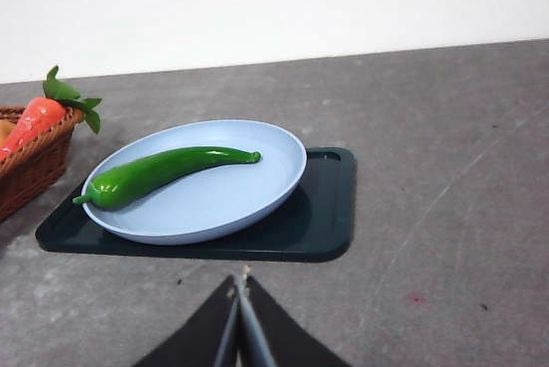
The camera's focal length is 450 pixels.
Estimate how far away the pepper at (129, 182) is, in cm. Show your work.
Real span ≈ 15.9 cm
Endpoints: (73, 201), (234, 148)
Apparent span = √((234 - 73)² + (201 - 148)²) = 169 px
Distance = focal length × real span / apparent span = 450 × 15.9 / 169 = 42.3 cm
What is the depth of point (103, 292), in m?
0.323
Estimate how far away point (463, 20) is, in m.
0.635
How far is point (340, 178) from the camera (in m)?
0.394
